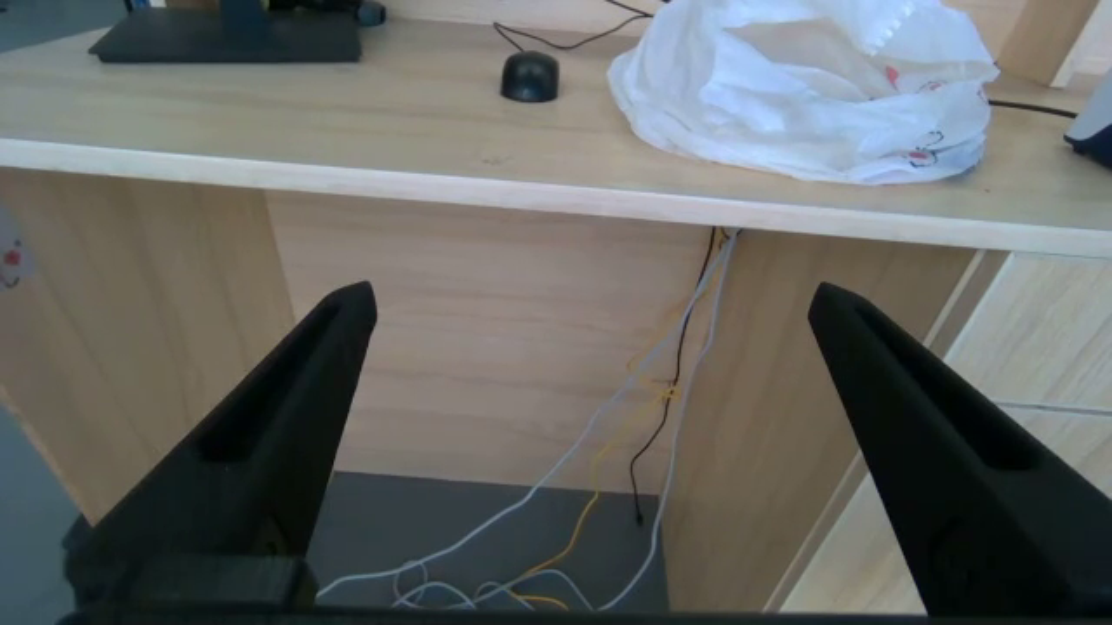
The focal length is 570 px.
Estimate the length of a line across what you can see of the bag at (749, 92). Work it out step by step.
Physical size ~ 27.8 cm
Opposite edges: (612, 92), (982, 92)
Size in the image = 982 - 612 = 370 px
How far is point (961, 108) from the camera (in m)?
0.403
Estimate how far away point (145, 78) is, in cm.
48.5
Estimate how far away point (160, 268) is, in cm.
69.1
